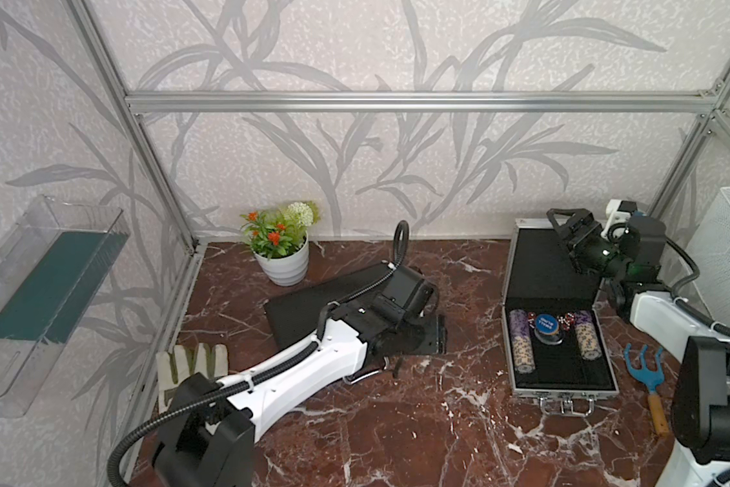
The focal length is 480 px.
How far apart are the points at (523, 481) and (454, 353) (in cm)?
28.3
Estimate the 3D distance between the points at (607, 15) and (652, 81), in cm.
18.1
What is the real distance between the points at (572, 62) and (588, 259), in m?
0.40
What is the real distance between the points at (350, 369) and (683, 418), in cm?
39.1
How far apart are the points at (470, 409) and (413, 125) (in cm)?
60.8
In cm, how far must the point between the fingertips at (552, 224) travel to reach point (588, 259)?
12.2
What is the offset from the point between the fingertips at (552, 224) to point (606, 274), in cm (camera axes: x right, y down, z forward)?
5.6, 10.1, -11.6
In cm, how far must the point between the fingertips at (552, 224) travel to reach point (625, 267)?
20.3
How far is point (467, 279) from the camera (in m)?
1.15
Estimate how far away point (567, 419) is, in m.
0.92
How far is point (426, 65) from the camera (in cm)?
92.7
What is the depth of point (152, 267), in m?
1.11
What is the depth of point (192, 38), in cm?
88.4
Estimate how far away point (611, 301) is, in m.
0.76
